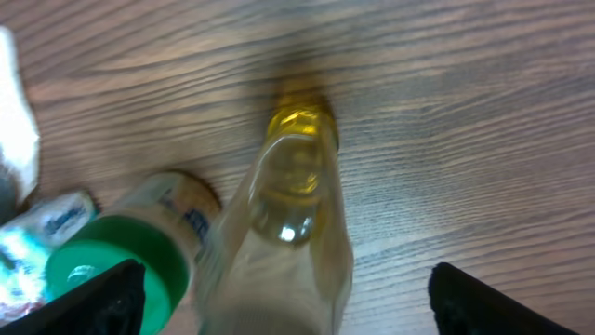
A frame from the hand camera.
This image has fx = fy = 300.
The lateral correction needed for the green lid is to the left.
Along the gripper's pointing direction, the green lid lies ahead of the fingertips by 4 cm.
